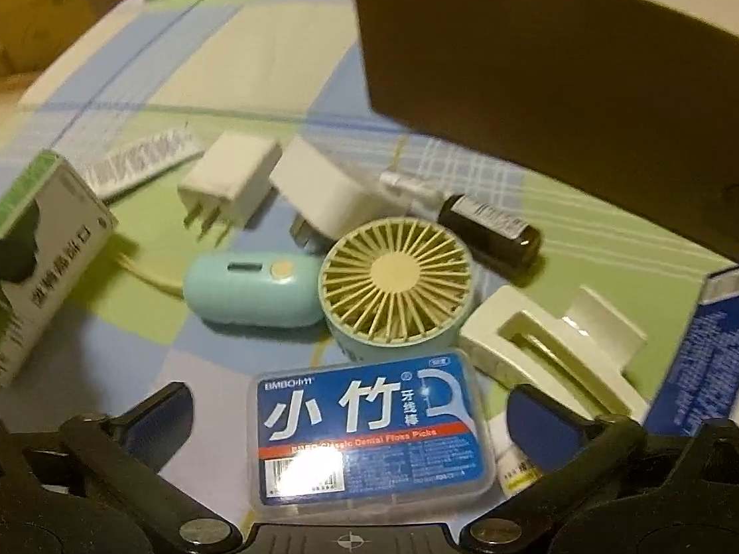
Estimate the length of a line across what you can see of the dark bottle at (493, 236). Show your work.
Real size: about 5.0 cm
Opposite edges: (442, 207), (534, 259)
Apparent size = sqrt((534 - 442)^2 + (259 - 207)^2) = 106 px
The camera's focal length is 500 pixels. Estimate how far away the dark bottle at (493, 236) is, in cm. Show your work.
Distance = focal length * real size / apparent size = 500 * 5.0 / 106 = 23.6 cm
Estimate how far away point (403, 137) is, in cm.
29.8
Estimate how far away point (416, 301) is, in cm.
18.8
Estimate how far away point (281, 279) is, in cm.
20.6
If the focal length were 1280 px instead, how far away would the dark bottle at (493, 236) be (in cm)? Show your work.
Distance = focal length * real size / apparent size = 1280 * 5.0 / 106 = 60.4 cm
